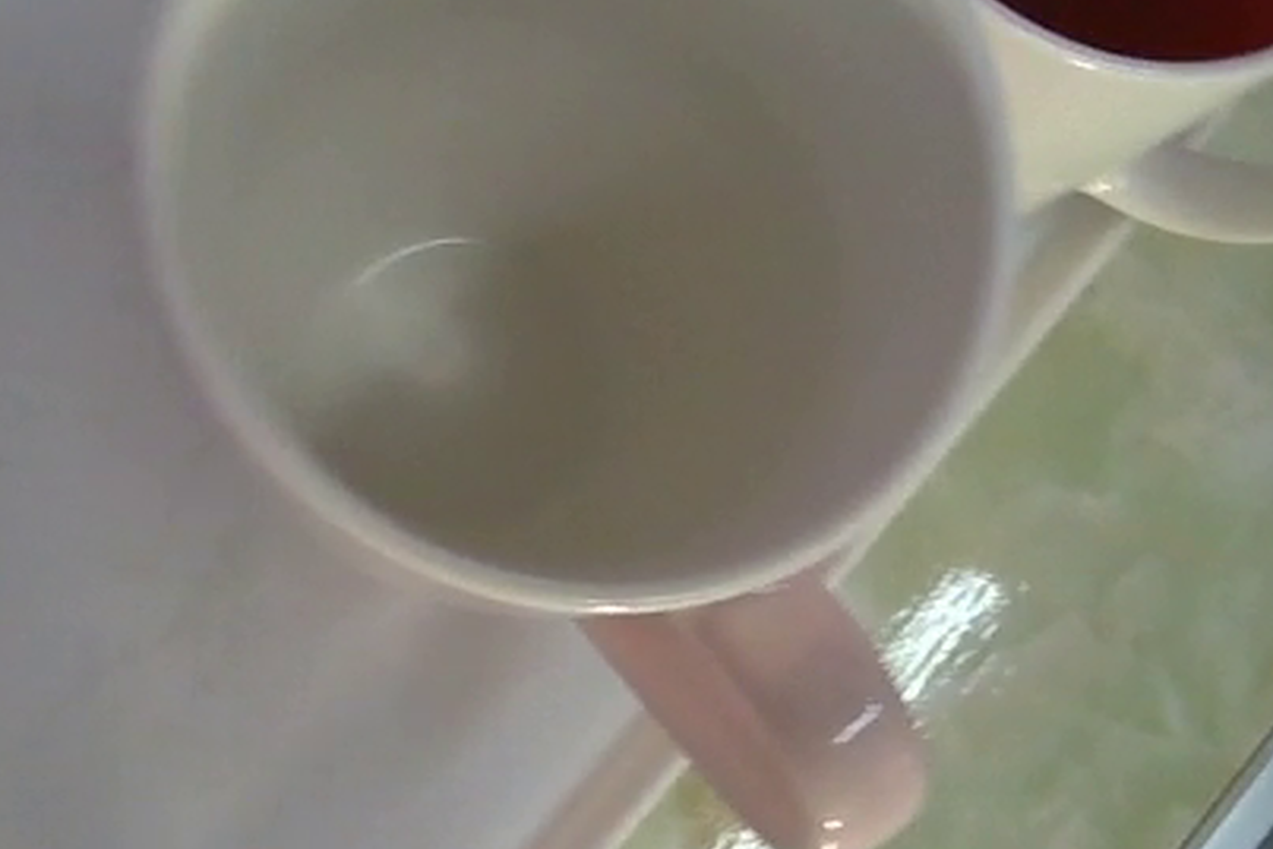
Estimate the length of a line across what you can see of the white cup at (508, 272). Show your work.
True size ~ 7.5 cm
Endpoints: (149, 209), (977, 356)
Size in pixels = sqrt((977 - 149)**2 + (356 - 209)**2) = 841 px
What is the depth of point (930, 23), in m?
0.119
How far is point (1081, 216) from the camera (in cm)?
22.4
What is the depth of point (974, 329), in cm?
11.4
